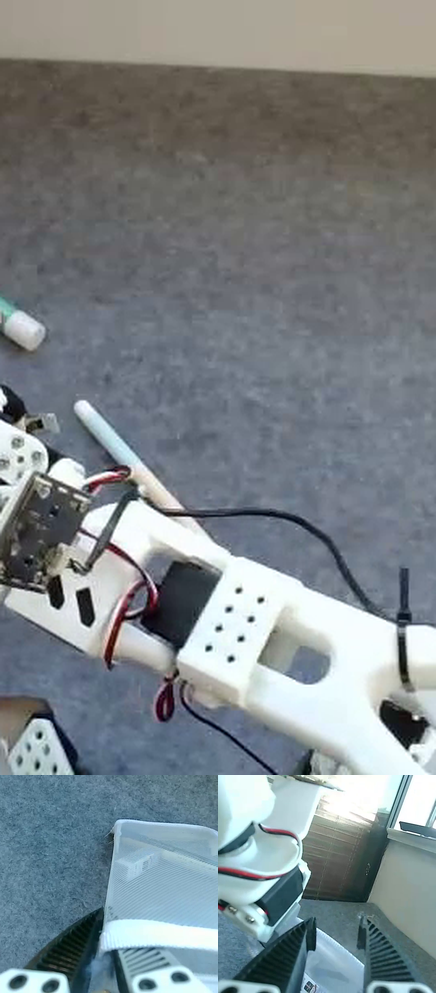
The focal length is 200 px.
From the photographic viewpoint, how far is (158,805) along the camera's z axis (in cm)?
28.9

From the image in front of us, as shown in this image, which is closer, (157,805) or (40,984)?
(40,984)

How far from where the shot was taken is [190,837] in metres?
0.279

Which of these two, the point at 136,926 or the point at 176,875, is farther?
the point at 176,875

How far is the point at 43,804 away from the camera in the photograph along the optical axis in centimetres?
28.8

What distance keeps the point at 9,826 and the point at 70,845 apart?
89 millimetres

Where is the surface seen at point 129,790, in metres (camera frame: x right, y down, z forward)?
(0.029, -0.130, 0.287)

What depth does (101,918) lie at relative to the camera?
0.414 ft

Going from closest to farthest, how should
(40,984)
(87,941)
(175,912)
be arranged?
(40,984), (87,941), (175,912)

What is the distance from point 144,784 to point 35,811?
15.5cm

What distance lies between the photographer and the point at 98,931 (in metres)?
0.114

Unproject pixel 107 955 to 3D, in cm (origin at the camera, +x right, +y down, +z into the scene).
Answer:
(-0.1, 3.6, 10.2)

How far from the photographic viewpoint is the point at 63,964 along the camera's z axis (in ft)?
0.282

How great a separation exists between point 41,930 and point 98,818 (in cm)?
16.9

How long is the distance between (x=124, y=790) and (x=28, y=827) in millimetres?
142

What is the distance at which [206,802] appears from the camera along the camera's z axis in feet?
0.955

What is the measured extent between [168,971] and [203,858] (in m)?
0.230

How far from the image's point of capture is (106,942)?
101 mm

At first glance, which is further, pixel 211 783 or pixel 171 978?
pixel 211 783

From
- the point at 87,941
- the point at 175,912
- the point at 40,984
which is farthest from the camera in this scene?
the point at 175,912

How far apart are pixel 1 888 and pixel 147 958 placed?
247 mm

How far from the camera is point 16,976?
0.076 m

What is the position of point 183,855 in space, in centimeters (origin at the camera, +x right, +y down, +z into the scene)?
(9.8, -3.8, 27.1)
